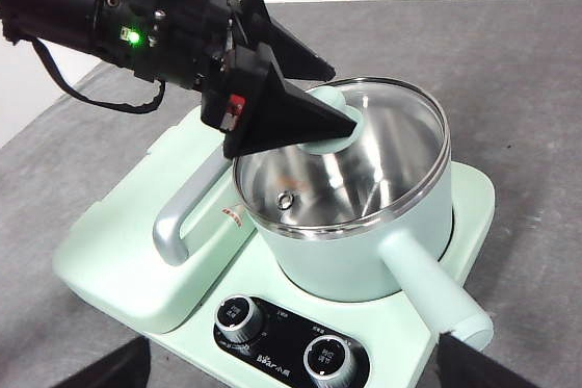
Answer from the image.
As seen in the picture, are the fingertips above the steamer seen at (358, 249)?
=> No.
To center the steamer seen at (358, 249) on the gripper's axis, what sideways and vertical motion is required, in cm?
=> Right: 4.2 centimeters and down: 4.5 centimeters.
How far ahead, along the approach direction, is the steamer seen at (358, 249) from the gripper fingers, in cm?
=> 17.6 centimeters.
